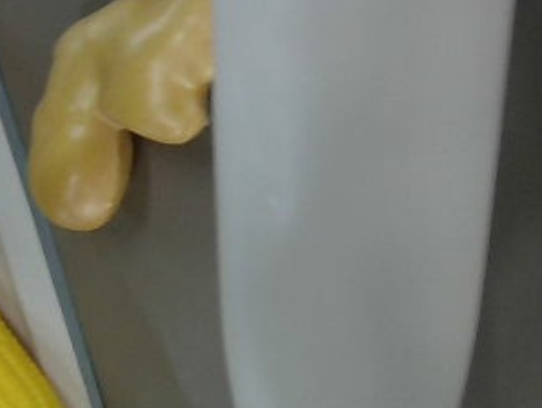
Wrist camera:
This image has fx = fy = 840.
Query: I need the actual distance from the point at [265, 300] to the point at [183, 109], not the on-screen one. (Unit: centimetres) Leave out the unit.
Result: 12.1
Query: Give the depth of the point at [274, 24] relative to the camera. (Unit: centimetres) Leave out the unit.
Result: 12.0
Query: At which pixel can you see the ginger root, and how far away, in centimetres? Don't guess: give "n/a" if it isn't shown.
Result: [124, 106], 24.7 cm
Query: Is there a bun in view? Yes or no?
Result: No
